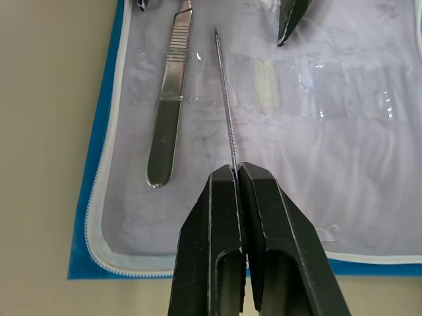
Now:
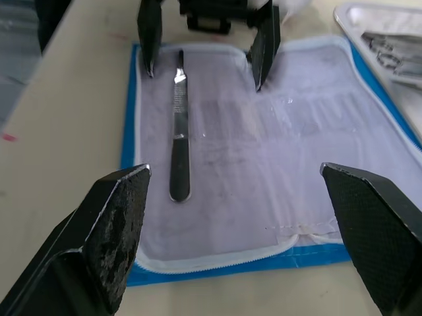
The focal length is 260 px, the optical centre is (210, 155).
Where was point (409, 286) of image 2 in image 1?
on the gripper
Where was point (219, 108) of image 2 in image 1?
[227, 63]
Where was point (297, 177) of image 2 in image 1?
[305, 170]
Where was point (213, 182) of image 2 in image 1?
[202, 164]
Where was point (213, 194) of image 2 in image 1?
[199, 180]
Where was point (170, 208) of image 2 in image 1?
[145, 192]
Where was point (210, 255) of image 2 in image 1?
hidden
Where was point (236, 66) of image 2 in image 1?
[260, 2]
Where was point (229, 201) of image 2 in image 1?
hidden
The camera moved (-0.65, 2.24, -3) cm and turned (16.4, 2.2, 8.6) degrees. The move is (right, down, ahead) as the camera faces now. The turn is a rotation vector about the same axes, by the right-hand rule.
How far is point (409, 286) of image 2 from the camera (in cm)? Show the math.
Same point in image 1: it moves with the camera, so can't triangulate
Depth by eye ~ 5.8 cm
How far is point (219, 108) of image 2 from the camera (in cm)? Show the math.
Same point in image 1: (227, 63)
Lens distortion: small
Without the rotation = (227, 63) rotated by (-16.4, -2.2, -8.6) degrees = (209, 140)
Parallax in y = 140 - 108 = 32 px
Pixels from centre = 140 - 155 = -15 px
Depth = (focal length * move down - pixels from centre * move ahead) / parallax = (260 * 2.24 - (-15) * (-3)) / 32 = (582.4 - 45) / 32 = 537.4 / 32 = 16.8 cm
